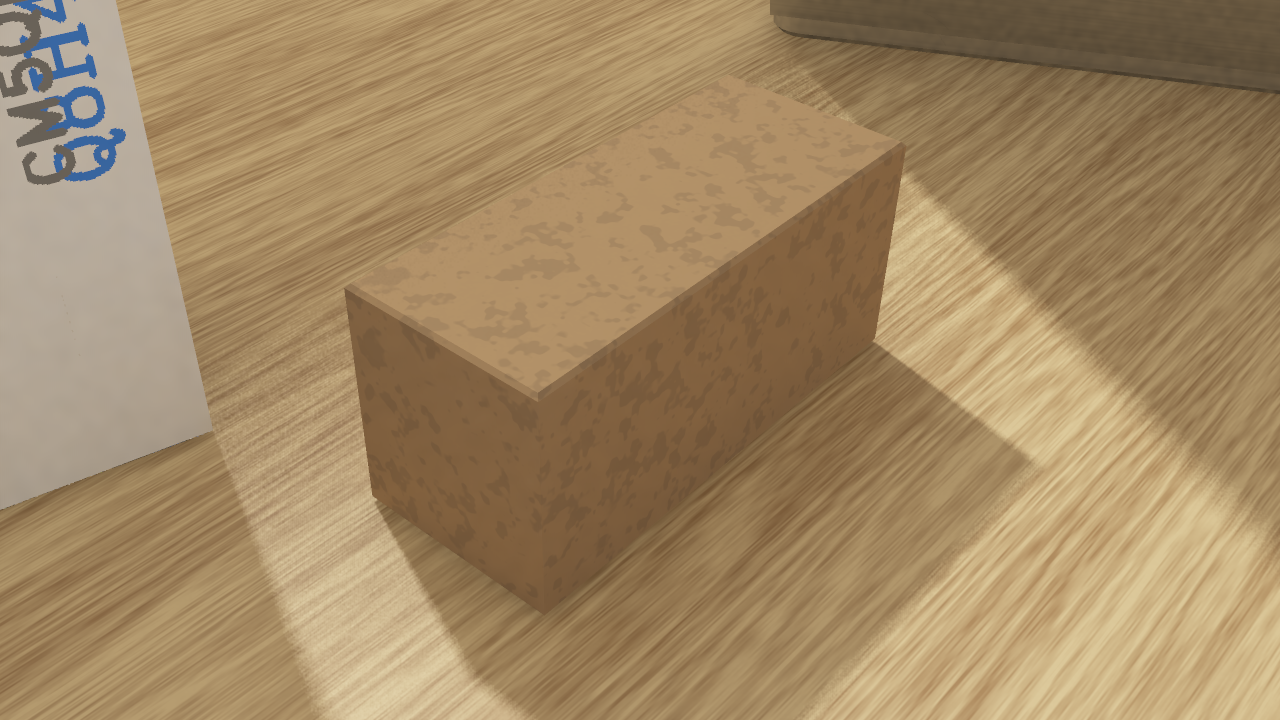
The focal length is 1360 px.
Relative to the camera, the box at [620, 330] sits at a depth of 20.5 cm.
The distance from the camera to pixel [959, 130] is 35.4 cm.
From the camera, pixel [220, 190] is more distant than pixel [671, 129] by 6.8 cm.
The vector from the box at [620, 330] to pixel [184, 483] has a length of 9.2 cm.
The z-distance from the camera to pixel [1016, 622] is 22.3 cm.
